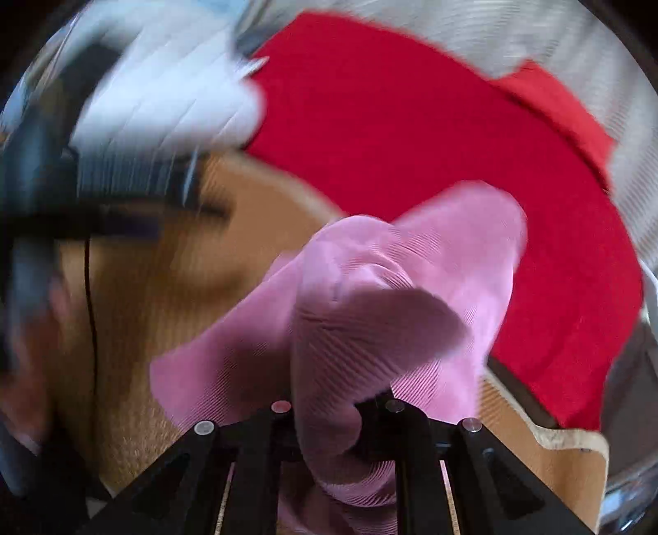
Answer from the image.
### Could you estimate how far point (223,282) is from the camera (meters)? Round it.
~0.30 m

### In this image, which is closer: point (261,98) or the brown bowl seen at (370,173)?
not in view

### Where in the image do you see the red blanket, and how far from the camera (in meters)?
(410,136), 0.42 m

